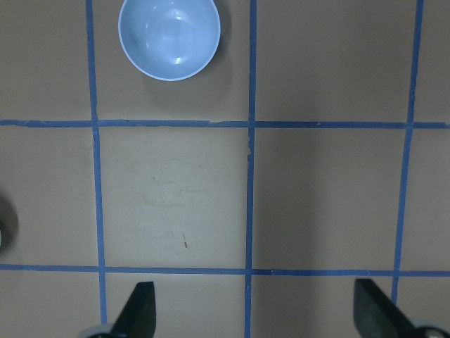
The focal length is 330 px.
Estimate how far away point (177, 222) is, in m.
0.527
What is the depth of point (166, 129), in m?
0.506
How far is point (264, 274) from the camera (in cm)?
53.7
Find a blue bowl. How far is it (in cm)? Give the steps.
Location: (169, 36)
Opposite edges: (120, 40), (219, 40)
Apparent size = 219 - 120 = 99 px
Physical size ~ 13.1 cm
Distance from the camera = focal length * physical size / apparent size = 330 * 13.1 / 99 = 43.7 cm
